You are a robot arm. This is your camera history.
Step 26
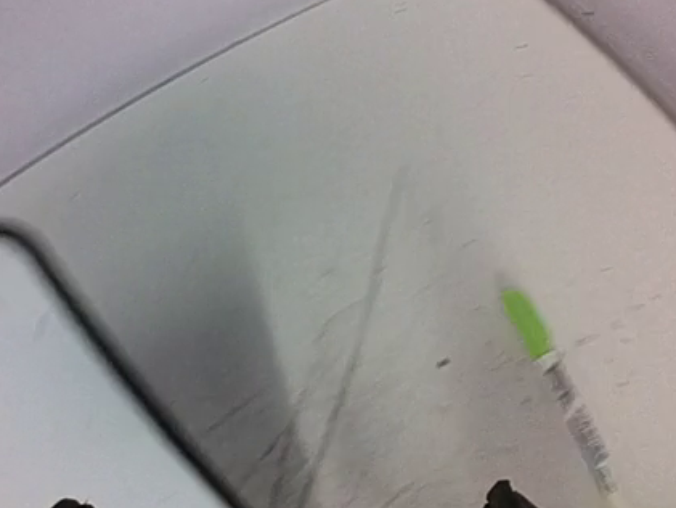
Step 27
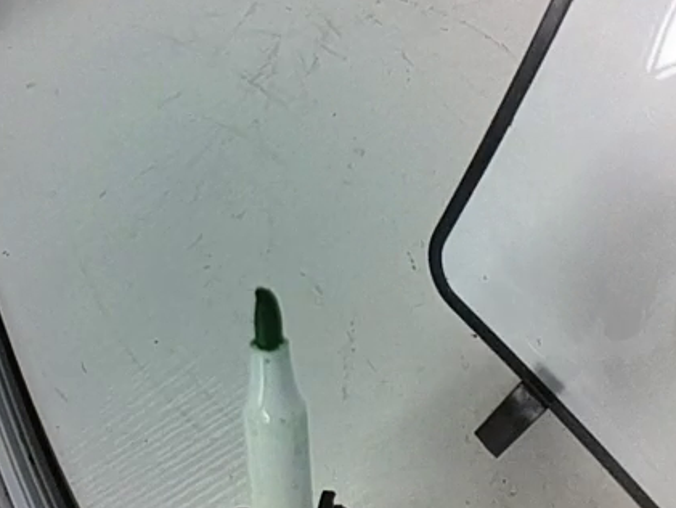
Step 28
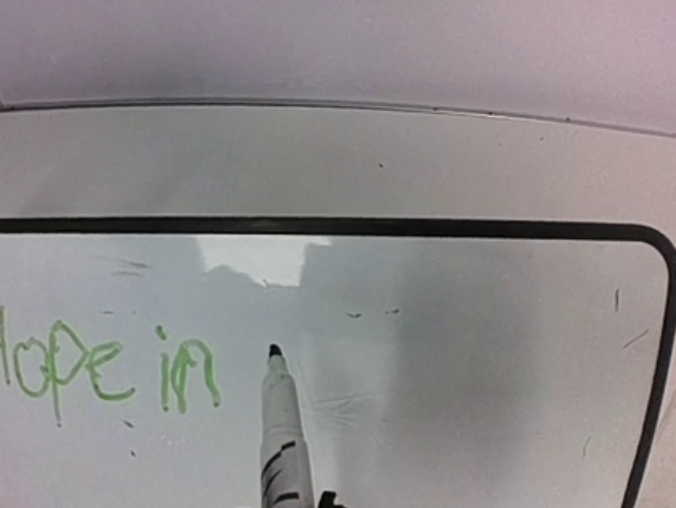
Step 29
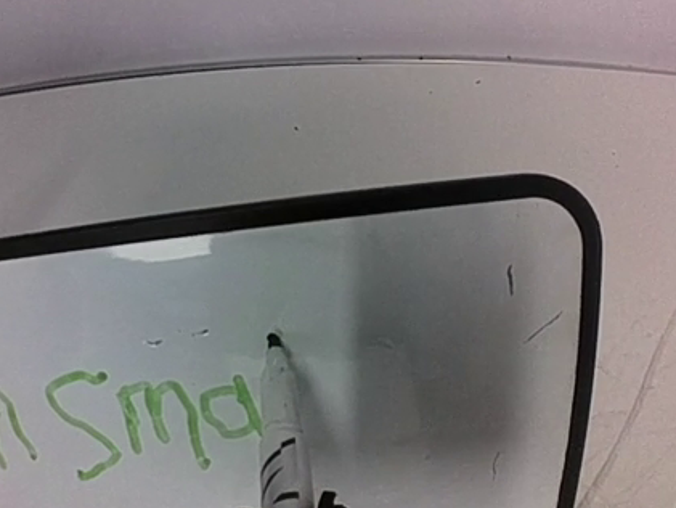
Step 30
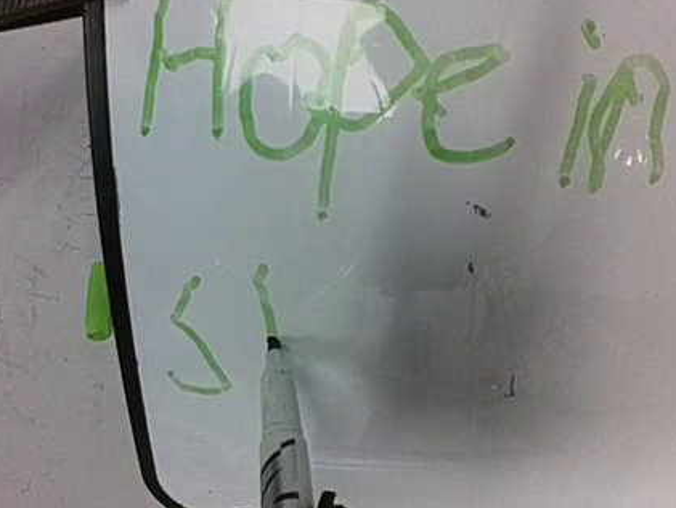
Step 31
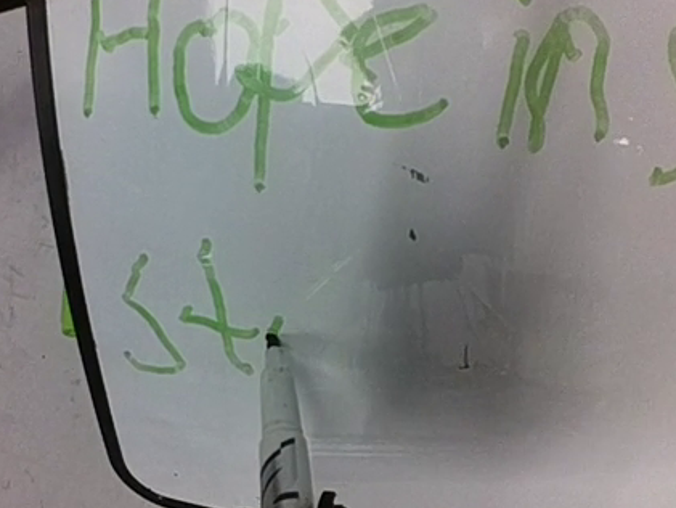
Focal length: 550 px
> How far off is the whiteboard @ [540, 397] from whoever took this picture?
Approximately 13.5 cm
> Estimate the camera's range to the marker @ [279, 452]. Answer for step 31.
Approximately 10.3 cm
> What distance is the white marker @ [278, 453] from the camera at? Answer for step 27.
Approximately 6.7 cm
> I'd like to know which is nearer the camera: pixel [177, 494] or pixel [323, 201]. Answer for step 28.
Pixel [177, 494]
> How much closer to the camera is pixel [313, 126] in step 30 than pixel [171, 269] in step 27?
13.5 cm
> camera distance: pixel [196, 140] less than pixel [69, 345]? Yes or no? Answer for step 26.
No
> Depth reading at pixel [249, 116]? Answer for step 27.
Approximately 28.1 cm
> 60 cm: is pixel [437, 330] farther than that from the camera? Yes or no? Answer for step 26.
No
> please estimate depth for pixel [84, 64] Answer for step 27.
Approximately 32.3 cm
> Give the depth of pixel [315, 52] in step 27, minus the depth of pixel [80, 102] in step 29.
-24.2 cm
